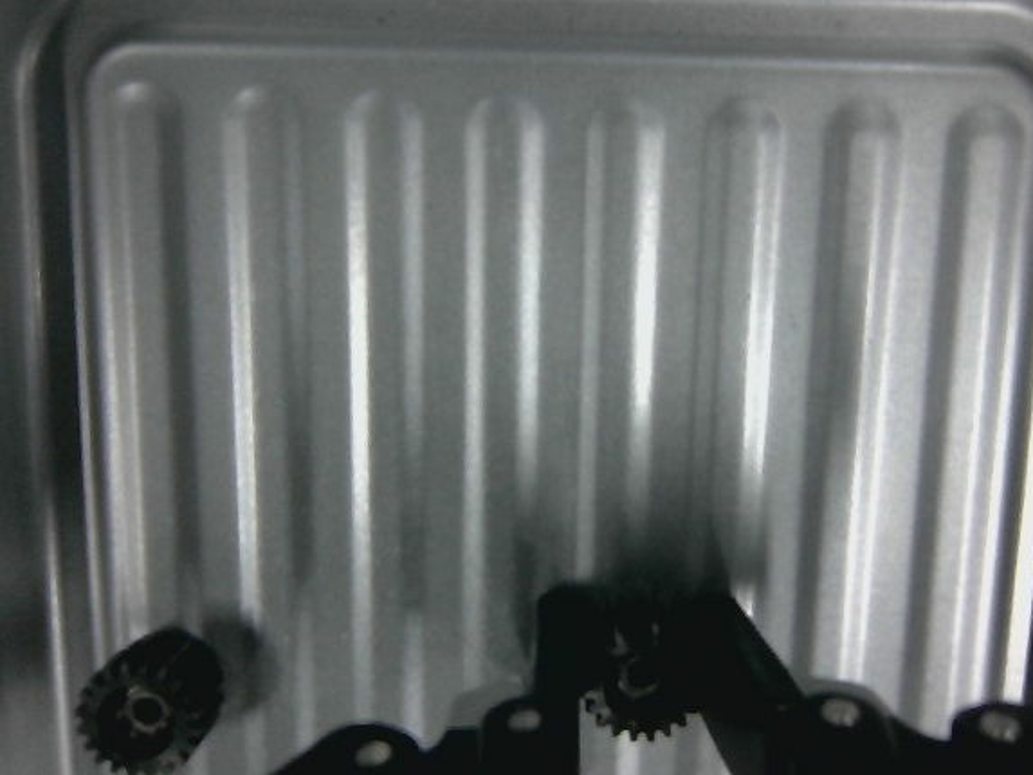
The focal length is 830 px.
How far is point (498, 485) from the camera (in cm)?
15.2
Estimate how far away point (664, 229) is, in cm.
14.8
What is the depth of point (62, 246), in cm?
14.5
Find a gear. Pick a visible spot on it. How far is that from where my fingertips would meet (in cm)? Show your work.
Where the fingertips would meet: at (644, 651), depth ≈ 16.0 cm
Gear: at (150, 705), depth ≈ 14.4 cm
Forward = object depth − fingertip depth = 14.4 − 16.0 = -1.6 cm
Right of the fingertips ≈ -8.7 cm
Down from the fingertips ≈ 0.4 cm
Distance = √(forward² + right² + down²) = √((-1.6)² + (-8.7)² + 0.4²) = 8.9 cm
